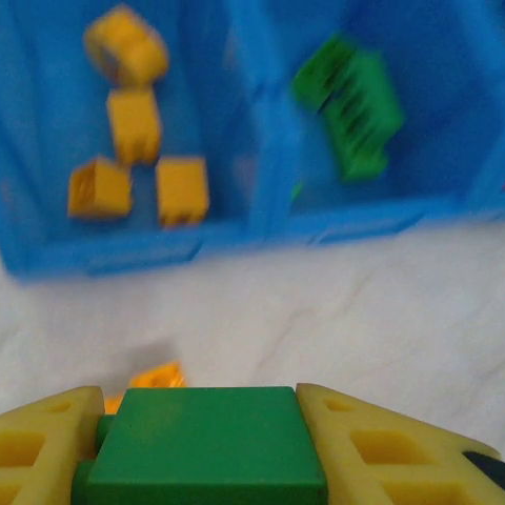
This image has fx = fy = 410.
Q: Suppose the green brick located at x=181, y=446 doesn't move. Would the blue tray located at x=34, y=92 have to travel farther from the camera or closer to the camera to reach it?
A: Closer.
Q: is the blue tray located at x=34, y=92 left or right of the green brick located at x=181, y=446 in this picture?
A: Left.
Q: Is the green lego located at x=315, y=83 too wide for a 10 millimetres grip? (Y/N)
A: Y.
